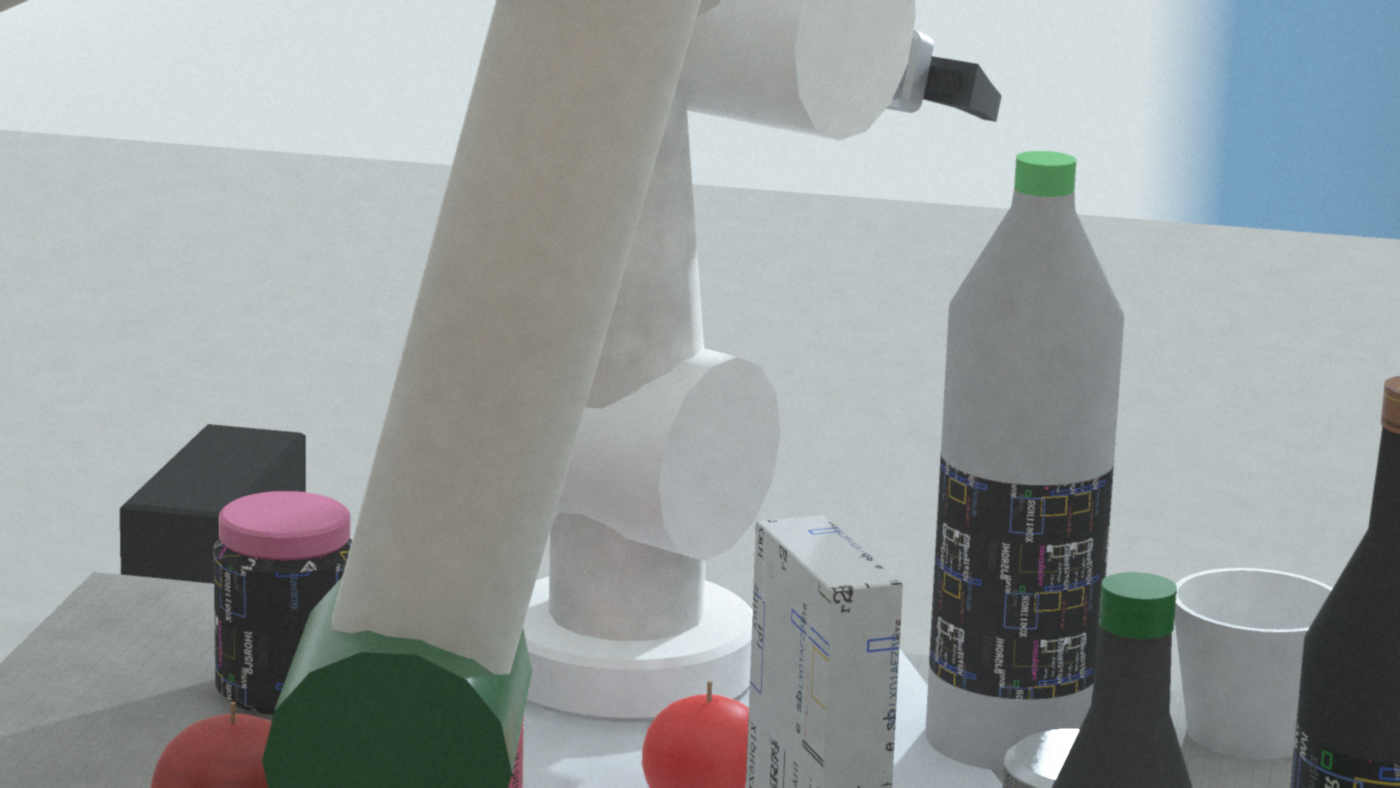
**The bottle located at 1024,477 — depth?**
1.76 m

**Can you tell how far the jar located at 271,587 is from the camera?**
1.82 m

**Give me the range from the camera to the surface at 892,645.**
1.56 m

**How far away does the cup located at 1244,657 sit from the point where this was shot?**
1.80 m

**Along the camera's viewing axis, how much farther is the surface at 1125,252 than the surface at 986,522?**
4.22 m

